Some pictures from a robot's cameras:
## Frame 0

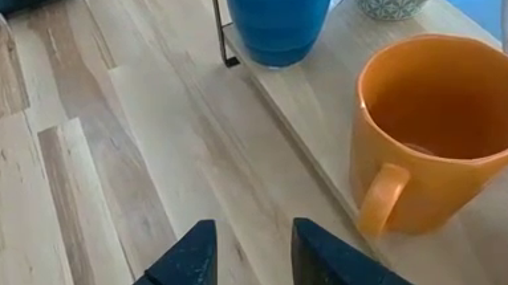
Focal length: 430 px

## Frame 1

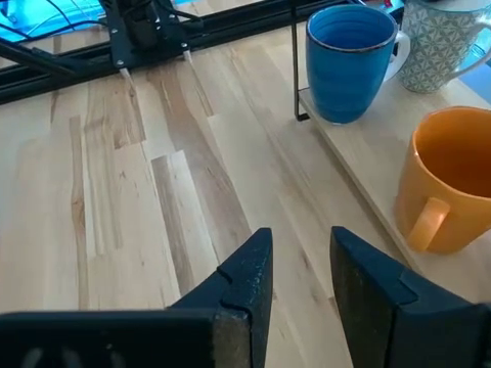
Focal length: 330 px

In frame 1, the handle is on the right.
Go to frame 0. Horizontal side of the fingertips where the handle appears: right
